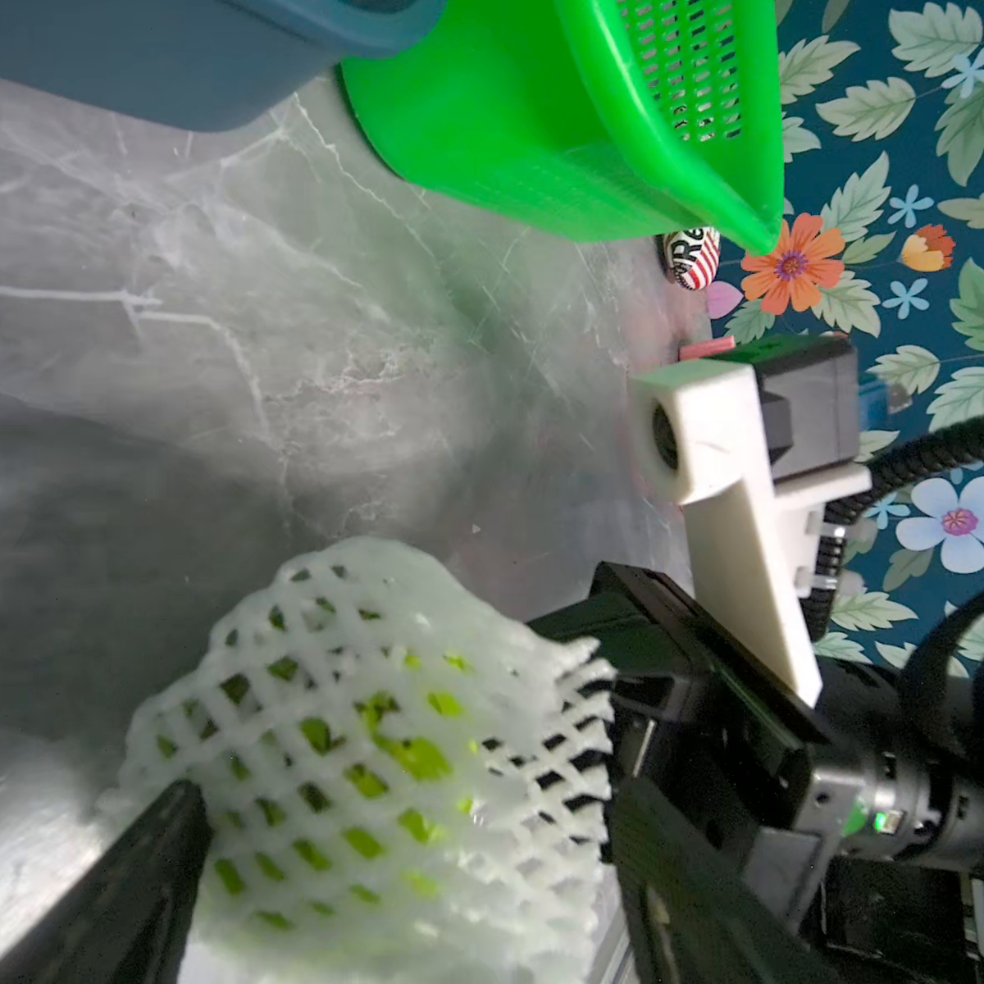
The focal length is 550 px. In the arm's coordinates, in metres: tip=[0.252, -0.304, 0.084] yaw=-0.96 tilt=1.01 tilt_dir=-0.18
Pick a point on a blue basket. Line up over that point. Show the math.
Blue basket: pixel (182, 63)
Where the gripper would land: (422, 807)
Offset right in the picture: about -0.037 m
Offset up in the picture: about 0.133 m
Picture right, in the arm's axes = (cos(yaw), sin(yaw)) = (cos(-0.96), sin(-0.96)) = (0.574, -0.819)
Picture up, in the arm's axes = (-sin(yaw), cos(yaw)) = (0.819, 0.574)
Move = offset right * picture right + offset up * picture up = -0.037 * (0.574, -0.819) + 0.133 * (0.819, 0.574) = (0.088, 0.107) m
New position = tip + move = (0.252, -0.304) + (0.088, 0.107) = (0.340, -0.197) m
Distance to move = sqrt(0.088^2 + 0.107^2) = 0.139 m
Lined up to begin with (within 0.02 m)? 0.139 >= 0.02, so no
